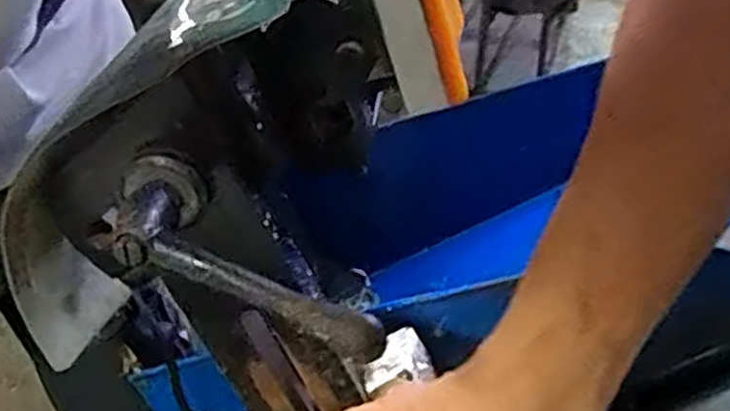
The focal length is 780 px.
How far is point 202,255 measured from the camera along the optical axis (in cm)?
30.7

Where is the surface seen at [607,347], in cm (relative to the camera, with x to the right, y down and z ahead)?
(10.2, 6.0, 34.0)

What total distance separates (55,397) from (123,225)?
0.493m

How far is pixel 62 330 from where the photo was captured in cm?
40.2

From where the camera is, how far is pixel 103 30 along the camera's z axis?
0.538 metres

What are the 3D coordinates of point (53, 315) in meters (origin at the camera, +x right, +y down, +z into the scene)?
(-0.163, 0.057, 0.398)

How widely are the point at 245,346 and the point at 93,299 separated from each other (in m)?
0.096

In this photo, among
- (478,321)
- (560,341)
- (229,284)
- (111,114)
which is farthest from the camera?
(478,321)

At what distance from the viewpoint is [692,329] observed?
0.422 metres

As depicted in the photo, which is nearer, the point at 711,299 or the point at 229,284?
the point at 229,284

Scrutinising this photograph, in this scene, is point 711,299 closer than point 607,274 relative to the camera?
No

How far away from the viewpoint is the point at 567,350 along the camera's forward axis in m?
0.339

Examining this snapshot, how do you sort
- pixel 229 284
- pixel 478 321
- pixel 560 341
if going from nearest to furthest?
pixel 229 284, pixel 560 341, pixel 478 321

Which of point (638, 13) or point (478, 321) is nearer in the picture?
point (638, 13)

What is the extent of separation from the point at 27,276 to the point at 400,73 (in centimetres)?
21.1

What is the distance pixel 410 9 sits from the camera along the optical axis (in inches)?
13.41

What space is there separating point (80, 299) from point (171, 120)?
0.387ft

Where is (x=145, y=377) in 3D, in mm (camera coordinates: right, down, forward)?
(-139, 108, 486)

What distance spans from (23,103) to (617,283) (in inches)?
13.63

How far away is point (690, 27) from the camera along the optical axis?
311 millimetres

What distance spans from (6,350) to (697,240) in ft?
4.553

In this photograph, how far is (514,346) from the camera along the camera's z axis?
0.345 metres

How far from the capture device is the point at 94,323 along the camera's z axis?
42.2cm
